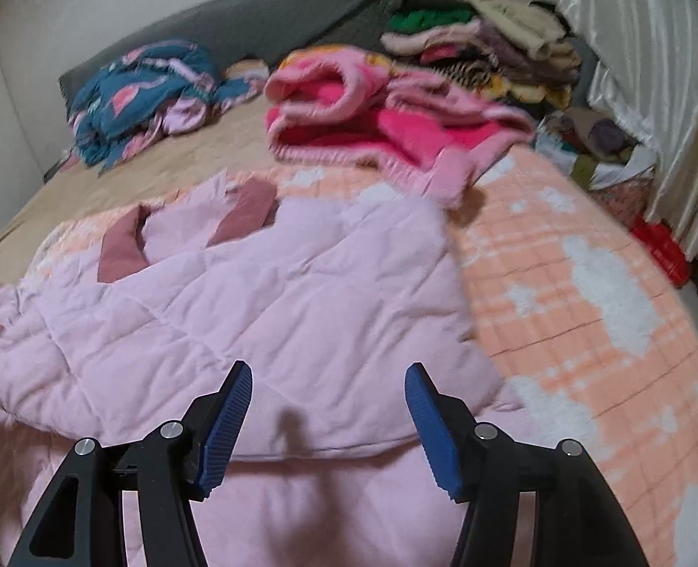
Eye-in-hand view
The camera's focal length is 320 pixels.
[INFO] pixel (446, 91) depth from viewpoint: 481 mm
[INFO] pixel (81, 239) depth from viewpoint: 419 mm
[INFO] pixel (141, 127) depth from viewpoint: 777 mm
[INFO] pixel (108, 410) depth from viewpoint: 138 mm
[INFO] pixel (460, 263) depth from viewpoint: 277 mm
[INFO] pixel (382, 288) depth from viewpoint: 186 mm
